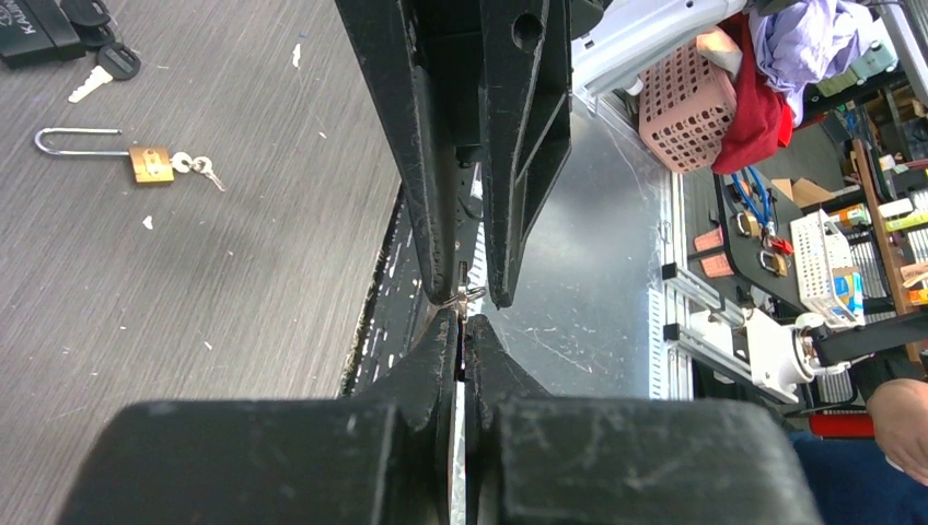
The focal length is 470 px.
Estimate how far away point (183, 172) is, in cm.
38.8
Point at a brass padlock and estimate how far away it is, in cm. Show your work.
Pixel: (152, 168)
Edges: (150, 148), (152, 183)
Span in the image = sqrt((152 - 150)^2 + (183 - 148)^2) = 35 px
Actual span: about 2.9 cm
Depth = focal length * actual span / span in the image = 470 * 2.9 / 35 = 38.9 cm
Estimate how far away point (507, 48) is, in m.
0.130
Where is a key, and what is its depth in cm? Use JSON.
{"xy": [117, 60], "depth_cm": 37.4}
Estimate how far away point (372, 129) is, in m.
0.524
